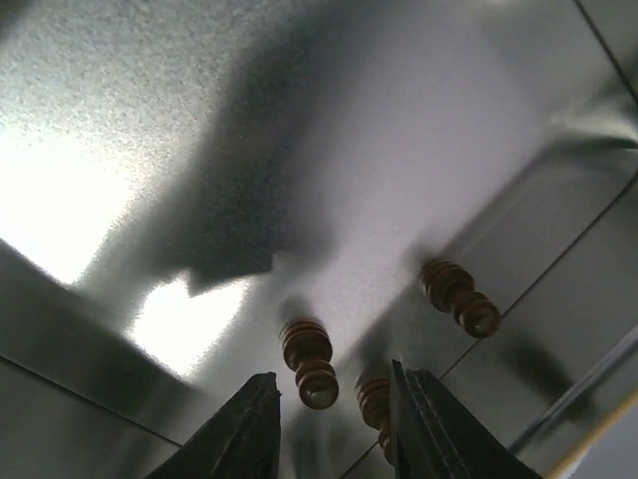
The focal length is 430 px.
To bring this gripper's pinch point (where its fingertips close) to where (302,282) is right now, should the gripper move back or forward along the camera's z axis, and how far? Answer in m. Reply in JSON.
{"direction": "forward", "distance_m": 0.037}

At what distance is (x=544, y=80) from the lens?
0.125 meters

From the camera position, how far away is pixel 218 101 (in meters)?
0.110

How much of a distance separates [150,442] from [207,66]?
4.60 inches

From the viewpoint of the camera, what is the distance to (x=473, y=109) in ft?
0.405

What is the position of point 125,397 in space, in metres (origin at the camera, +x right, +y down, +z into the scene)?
(-0.059, 0.049, 0.133)

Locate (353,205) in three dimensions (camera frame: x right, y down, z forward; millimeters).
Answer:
(10, -10, 127)

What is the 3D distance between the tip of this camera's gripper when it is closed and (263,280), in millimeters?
47

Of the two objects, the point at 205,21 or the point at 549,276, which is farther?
the point at 549,276

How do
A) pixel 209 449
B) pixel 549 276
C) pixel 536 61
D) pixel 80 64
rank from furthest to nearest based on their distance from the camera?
pixel 549 276
pixel 536 61
pixel 80 64
pixel 209 449

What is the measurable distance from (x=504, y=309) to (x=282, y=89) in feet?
0.349

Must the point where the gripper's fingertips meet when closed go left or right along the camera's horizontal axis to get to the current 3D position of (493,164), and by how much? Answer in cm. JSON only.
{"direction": "right", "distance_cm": 4.9}

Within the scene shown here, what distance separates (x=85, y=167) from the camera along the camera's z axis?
0.359 feet

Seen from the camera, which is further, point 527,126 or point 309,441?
point 309,441

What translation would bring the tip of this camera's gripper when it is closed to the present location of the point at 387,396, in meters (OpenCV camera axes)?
(0.018, 0.019, 0.051)

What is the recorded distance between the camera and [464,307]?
0.393ft

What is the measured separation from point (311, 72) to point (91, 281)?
0.082 m

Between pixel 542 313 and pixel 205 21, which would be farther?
pixel 542 313

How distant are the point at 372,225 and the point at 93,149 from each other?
0.078 metres

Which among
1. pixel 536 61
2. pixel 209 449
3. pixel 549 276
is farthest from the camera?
pixel 549 276

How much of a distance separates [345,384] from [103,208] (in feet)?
0.310

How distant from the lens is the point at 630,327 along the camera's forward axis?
0.114 m

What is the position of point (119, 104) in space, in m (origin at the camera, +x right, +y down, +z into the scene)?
(-0.049, -0.033, 0.106)

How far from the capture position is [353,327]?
0.141m

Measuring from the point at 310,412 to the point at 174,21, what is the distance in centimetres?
12.5

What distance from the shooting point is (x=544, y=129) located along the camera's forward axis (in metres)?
0.130

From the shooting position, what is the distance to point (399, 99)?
119 millimetres
